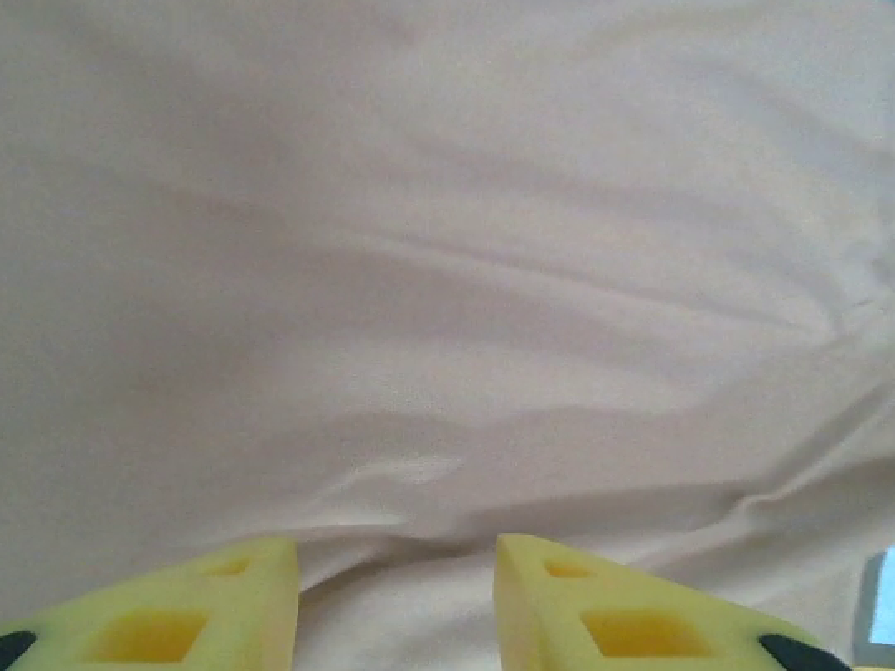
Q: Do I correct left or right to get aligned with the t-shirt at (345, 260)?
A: Left, no doubt.
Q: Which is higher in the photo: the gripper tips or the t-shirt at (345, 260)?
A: In the photo, the t-shirt at (345, 260) appears higher than the gripper tips.
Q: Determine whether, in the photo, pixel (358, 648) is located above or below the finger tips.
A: Pixel (358, 648) appears below the finger tips in the photo.
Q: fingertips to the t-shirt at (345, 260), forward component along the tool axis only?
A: About 63 mm, forward only.
